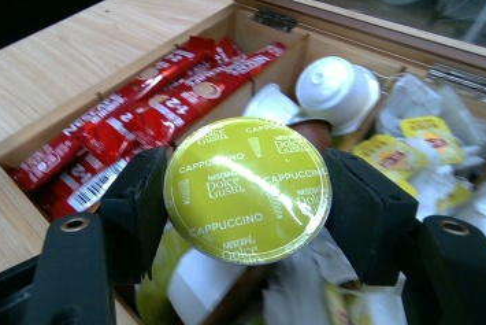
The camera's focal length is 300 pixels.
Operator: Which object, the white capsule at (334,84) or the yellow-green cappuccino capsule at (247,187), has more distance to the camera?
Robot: the white capsule
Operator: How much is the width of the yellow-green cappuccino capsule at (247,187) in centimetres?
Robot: 4.7 centimetres
